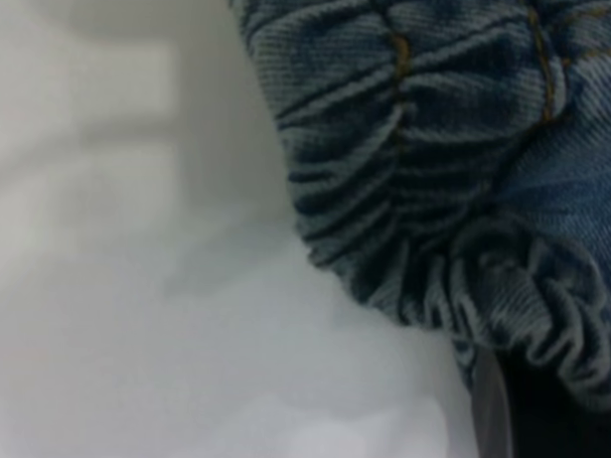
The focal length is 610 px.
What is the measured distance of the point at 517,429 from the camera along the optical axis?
0.299 feet

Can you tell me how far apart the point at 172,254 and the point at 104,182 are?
0.021m

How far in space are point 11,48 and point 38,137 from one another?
0.059ft

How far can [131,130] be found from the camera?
12.9 centimetres

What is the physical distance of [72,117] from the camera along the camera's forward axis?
0.422 ft

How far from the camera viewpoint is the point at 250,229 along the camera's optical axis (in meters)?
0.138

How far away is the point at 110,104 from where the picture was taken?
0.129m

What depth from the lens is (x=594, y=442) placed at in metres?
0.090

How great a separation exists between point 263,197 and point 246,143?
0.041ft

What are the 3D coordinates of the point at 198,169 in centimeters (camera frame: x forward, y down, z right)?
(13.3, -1.3, -2.3)

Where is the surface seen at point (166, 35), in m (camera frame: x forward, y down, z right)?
(0.126, -0.040, -0.028)

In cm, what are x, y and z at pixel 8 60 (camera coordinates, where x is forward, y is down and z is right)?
(12.4, -3.4, -6.0)

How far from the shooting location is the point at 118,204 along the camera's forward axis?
13.3 cm

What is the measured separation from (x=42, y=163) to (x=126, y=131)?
0.062 ft

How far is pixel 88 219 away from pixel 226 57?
0.150 ft

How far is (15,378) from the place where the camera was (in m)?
0.136

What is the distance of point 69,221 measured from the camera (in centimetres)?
13.2

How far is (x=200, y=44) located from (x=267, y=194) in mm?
35
